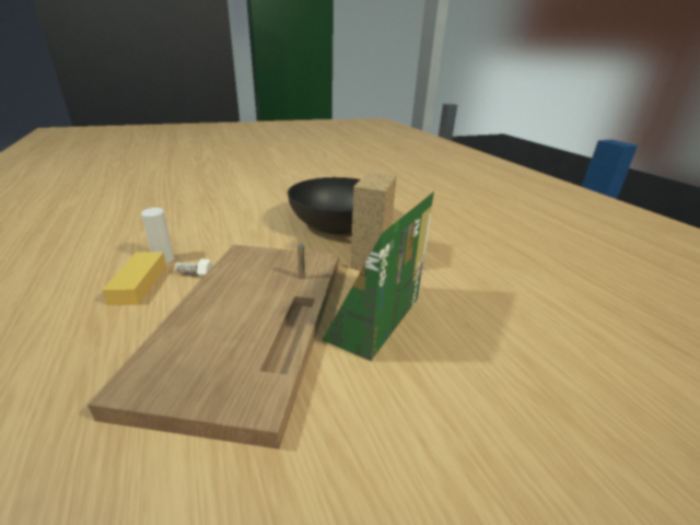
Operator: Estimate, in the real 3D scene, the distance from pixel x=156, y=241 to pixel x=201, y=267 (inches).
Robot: 2.2
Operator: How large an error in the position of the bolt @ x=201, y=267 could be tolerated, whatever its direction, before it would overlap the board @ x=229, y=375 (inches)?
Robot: 0.2
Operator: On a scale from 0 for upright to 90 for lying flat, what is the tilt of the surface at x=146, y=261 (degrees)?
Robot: 89
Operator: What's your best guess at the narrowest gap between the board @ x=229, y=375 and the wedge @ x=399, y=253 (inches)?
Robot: 0.2
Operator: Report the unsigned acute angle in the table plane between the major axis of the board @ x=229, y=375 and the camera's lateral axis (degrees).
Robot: 82
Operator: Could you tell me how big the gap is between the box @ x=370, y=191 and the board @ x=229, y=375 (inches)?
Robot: 0.5
